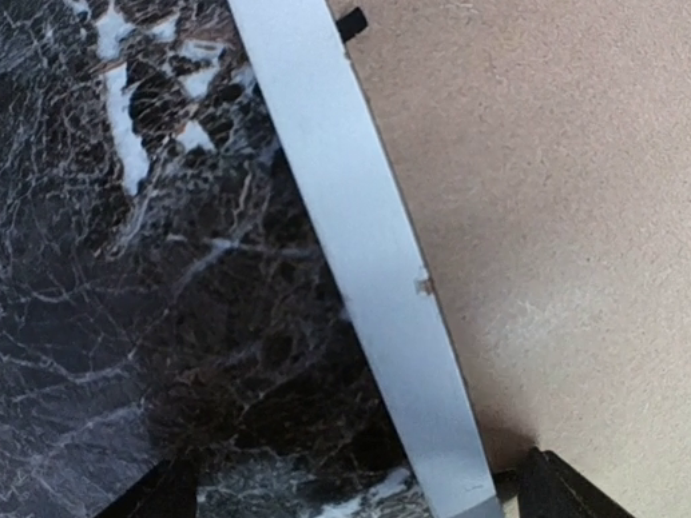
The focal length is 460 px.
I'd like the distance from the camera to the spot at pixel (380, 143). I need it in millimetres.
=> 74 millimetres or so.
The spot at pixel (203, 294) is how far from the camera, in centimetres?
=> Approximately 8.9 centimetres.
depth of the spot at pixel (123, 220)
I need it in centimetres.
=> I'd say 8.4 centimetres.
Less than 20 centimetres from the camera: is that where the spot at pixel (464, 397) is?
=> yes
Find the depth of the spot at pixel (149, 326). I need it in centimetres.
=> Approximately 8.9 centimetres.
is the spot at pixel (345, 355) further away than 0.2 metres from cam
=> no
